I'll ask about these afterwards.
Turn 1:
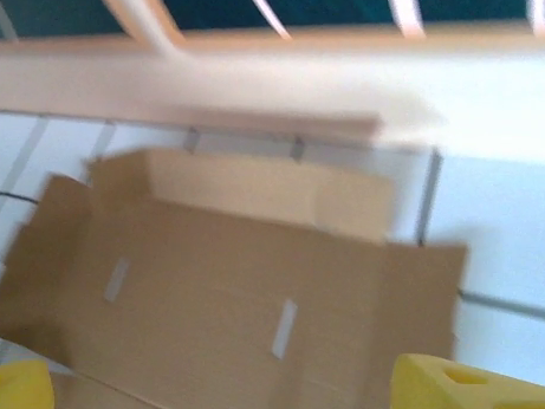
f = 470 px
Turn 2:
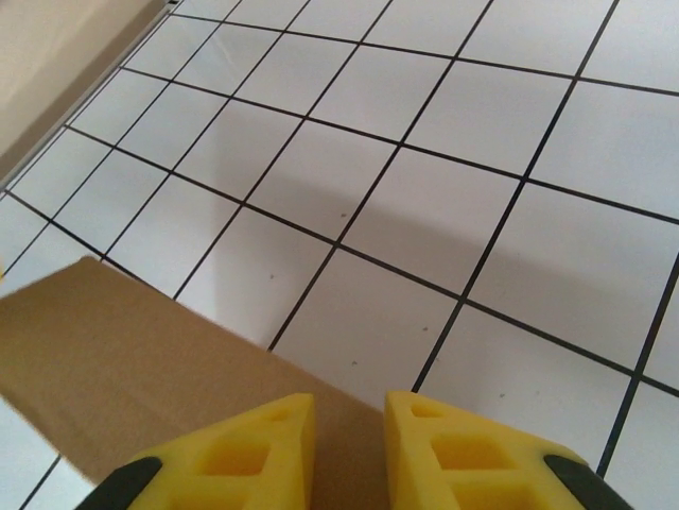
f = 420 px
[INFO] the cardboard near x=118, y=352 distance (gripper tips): 8.0 cm
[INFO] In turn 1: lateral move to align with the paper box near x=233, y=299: 1.5 cm to the right
